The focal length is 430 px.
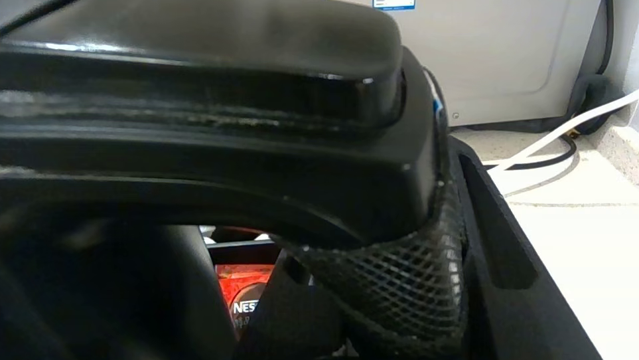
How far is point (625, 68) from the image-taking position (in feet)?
1.475

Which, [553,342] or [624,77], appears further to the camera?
[624,77]

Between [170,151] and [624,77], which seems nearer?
[170,151]

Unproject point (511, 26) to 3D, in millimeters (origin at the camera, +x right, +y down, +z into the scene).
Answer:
(213, -169, 448)

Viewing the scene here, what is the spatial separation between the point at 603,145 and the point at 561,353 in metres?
0.556

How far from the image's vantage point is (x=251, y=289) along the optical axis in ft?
1.033

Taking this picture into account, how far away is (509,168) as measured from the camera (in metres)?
0.473

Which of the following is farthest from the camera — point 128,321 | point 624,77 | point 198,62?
point 624,77

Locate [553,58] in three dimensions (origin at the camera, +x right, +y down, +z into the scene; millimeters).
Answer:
(273, -142, 467)

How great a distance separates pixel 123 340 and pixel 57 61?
5.1 cm

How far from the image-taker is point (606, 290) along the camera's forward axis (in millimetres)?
356

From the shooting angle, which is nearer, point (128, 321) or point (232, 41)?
point (232, 41)

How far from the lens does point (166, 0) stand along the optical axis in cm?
6.5

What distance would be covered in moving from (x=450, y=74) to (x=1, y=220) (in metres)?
0.477

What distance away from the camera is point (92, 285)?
7.3 cm

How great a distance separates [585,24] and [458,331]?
20.07 inches

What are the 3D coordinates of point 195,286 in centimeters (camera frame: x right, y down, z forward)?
(-2.7, 2.4, 9.9)

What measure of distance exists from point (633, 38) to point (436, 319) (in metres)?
0.530

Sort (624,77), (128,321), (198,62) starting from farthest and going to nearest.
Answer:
(624,77)
(128,321)
(198,62)

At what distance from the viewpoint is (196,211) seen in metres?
0.057

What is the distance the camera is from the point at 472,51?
0.462m

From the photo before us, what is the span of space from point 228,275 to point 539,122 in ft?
1.378

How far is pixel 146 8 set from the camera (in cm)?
6.2
